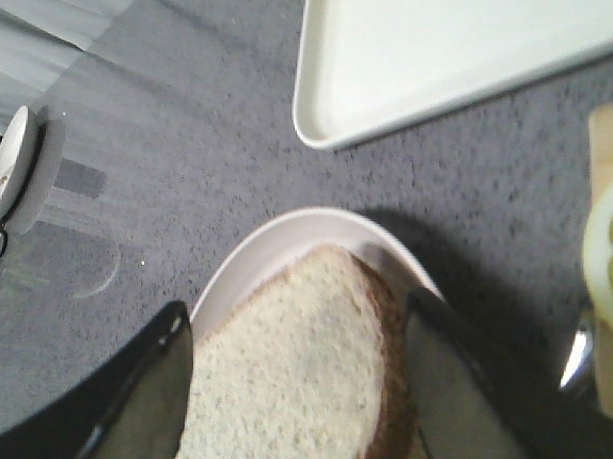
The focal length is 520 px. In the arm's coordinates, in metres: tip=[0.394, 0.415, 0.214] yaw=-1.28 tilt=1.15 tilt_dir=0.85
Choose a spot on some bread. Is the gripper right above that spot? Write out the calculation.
Bread: at (300, 378)
Where the gripper would land: (534, 384)
Gap right in the image ≈ -0.055 m
Gap up in the image ≈ 0.004 m
Image right, in the arm's axes = (cos(yaw), sin(yaw)) = (cos(-1.28), sin(-1.28)) = (0.287, -0.958)
Image up, in the arm's axes = (-sin(yaw), cos(yaw)) = (0.958, 0.287)
Move = gap right * image right + gap up * image up = -0.055 * (0.287, -0.958) + 0.004 * (0.958, 0.287) = (-0.012, 0.054) m
Target = tip + move = (0.394, 0.415) + (-0.012, 0.054) = (0.382, 0.469) m
Distance to move = sqrt((-0.012)^2 + 0.054^2) = 0.055 m
Lined up (within 0.02 m)? 0.055 >= 0.02, so no
